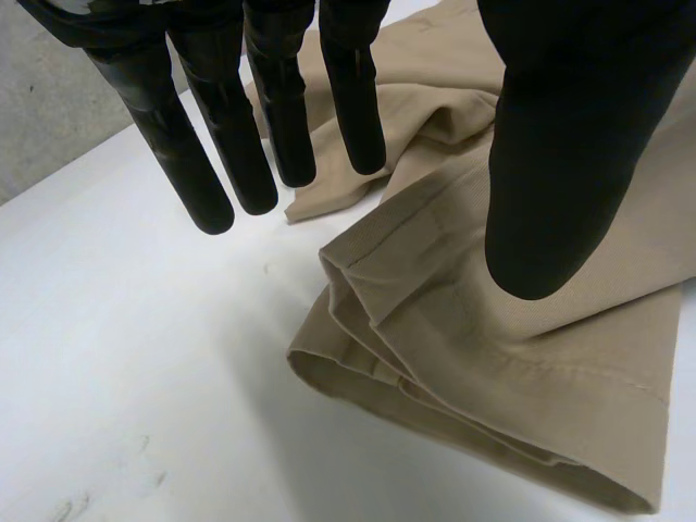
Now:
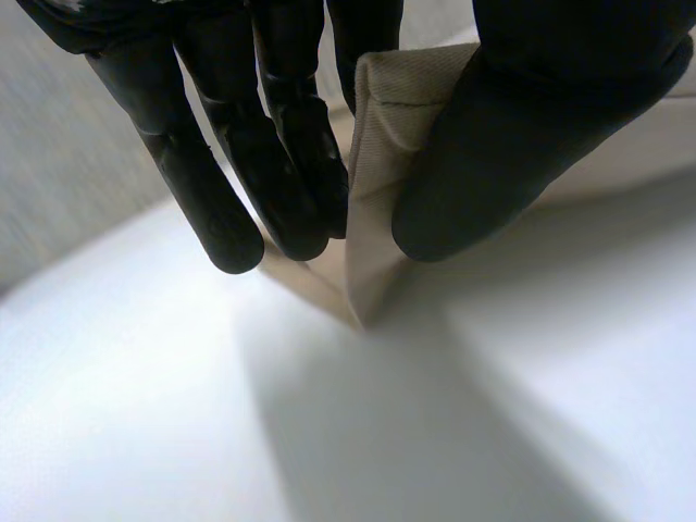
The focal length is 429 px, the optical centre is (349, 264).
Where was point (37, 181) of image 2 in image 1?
out of view
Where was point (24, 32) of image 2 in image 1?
out of view
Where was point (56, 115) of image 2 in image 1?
out of view
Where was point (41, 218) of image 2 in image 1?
out of view
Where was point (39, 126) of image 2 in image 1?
out of view
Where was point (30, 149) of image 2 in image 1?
out of view
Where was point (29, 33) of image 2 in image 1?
out of view
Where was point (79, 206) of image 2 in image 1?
out of view
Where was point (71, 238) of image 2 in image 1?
out of view
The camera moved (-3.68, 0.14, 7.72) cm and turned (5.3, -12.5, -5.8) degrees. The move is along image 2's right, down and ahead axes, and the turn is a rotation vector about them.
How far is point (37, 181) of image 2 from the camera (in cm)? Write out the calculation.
Match in image 1: out of view, so can't triangulate
Depth ~ 55.4 cm
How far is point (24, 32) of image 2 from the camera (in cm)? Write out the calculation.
Match in image 1: out of view, so can't triangulate
Depth ~ 49.5 cm
